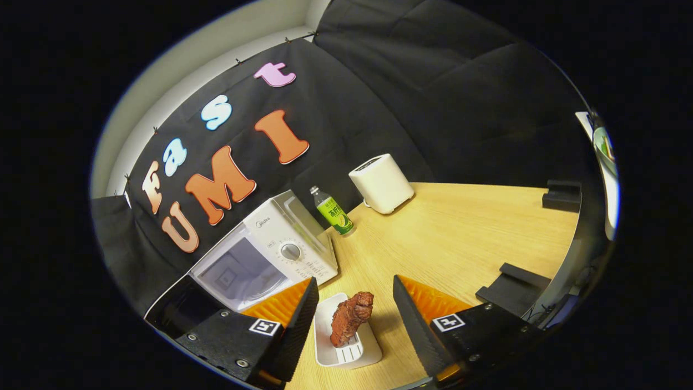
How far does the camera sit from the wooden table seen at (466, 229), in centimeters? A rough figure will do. 26
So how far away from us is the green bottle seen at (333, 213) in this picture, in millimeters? 548
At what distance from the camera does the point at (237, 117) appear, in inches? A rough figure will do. 28
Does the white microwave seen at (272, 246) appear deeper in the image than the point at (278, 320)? yes
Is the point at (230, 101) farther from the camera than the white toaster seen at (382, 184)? yes
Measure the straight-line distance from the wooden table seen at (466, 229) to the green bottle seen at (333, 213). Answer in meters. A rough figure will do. 0.39
